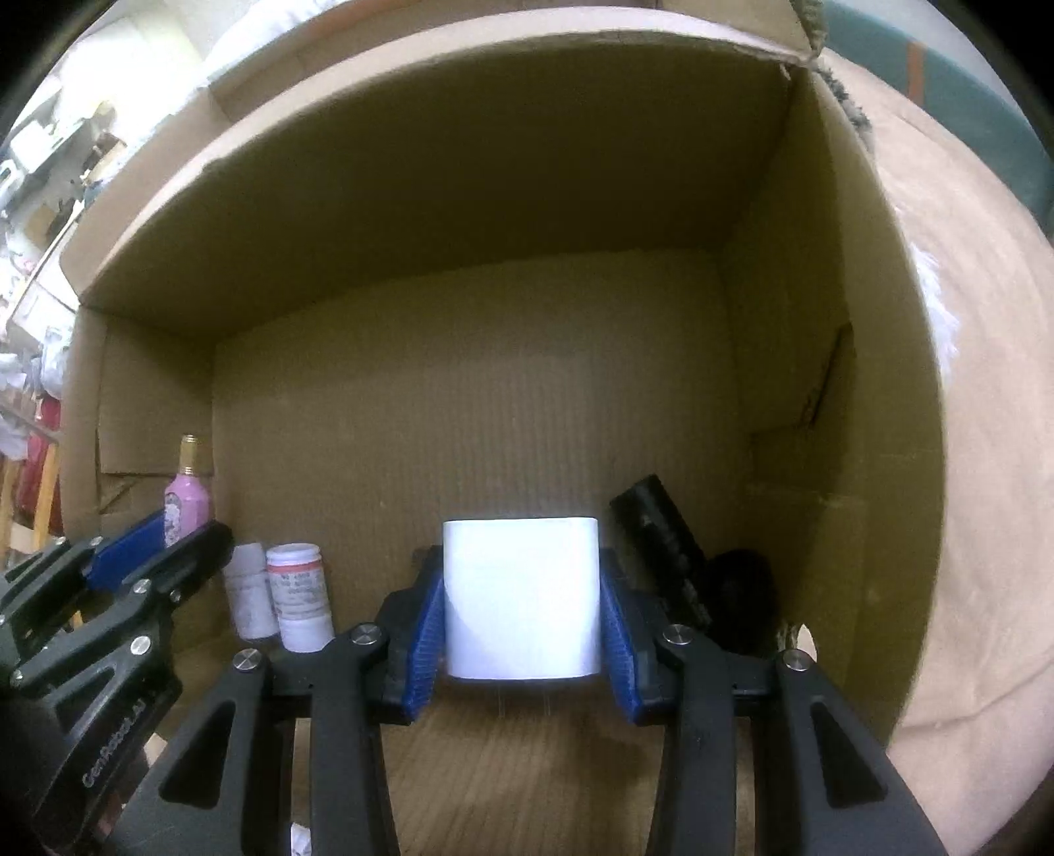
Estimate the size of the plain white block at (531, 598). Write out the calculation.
Physical size ≈ 3.9 cm
Edges: (446, 601), (599, 597)
Apparent size = √((599 − 446)² + (601 − 597)²) = 153 px
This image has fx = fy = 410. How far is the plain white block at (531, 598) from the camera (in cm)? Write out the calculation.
Distance from the camera = focal length × physical size / apparent size = 410 × 3.9 / 153 = 10.5 cm
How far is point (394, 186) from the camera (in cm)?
9.7
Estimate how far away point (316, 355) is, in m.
0.17
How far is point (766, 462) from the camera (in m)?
0.12
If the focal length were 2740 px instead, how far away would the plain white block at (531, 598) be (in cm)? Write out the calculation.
Distance from the camera = focal length × physical size / apparent size = 2740 × 3.9 / 153 = 69.8 cm
